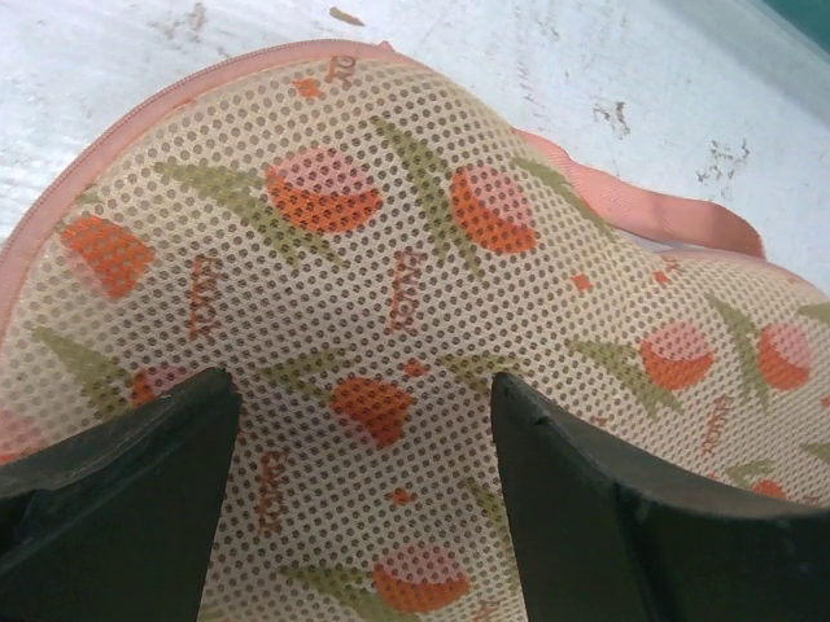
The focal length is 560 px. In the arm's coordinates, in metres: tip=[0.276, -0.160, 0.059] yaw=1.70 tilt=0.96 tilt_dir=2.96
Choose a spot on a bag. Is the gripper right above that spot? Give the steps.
Bag: pixel (311, 232)
Going straight down, the gripper lands at: (359, 381)
Error right in the picture ~ -0.014 m
Error up in the picture ~ 0.038 m
Picture right, in the arm's axes = (cos(yaw), sin(yaw)) = (cos(1.70), sin(1.70)) = (-0.129, 0.992)
Picture up, in the arm's axes = (-sin(yaw), cos(yaw)) = (-0.992, -0.129)
Move = error right * picture right + error up * picture up = -0.014 * (-0.129, 0.992) + 0.038 * (-0.992, -0.129) = (-0.036, -0.019) m
New position = tip + move = (0.276, -0.160) + (-0.036, -0.019) = (0.240, -0.179) m
Length of the move = sqrt((-0.036)**2 + (-0.019)**2) = 0.041 m
Lined up (within 0.02 m)? 0.041 >= 0.02, so no
